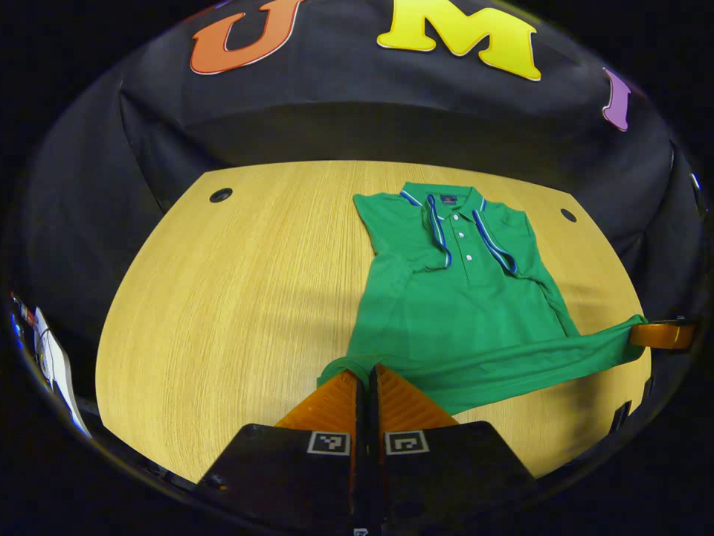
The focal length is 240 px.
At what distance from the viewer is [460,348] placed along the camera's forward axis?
0.247 metres

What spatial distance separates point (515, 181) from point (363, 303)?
55.9 centimetres

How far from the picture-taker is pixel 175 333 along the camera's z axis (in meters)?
0.266

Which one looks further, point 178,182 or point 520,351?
point 178,182

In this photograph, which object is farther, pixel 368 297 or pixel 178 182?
pixel 178 182

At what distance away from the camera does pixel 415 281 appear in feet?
1.026

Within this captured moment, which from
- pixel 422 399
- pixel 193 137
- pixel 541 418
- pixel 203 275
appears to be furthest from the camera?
pixel 193 137

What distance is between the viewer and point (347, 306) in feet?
0.971

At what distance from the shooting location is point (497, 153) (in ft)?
1.441

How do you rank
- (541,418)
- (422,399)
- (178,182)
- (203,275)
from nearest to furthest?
(422,399), (541,418), (203,275), (178,182)

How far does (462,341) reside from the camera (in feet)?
0.832

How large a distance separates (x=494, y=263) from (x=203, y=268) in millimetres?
471

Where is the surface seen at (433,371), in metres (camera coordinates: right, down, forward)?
(0.078, 0.122, 0.218)

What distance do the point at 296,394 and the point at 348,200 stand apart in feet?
1.197

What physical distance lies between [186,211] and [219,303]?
0.322 metres

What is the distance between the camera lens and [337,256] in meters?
0.345

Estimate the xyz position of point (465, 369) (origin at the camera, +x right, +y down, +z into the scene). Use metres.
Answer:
(0.115, 0.124, 0.216)

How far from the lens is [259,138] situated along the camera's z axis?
0.451 meters

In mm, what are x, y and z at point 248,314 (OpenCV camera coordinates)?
(-145, 69, 288)

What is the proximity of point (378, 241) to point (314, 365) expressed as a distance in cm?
21.7

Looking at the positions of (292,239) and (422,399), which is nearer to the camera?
(422,399)

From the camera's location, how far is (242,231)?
1.258 ft

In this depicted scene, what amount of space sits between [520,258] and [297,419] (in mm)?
399
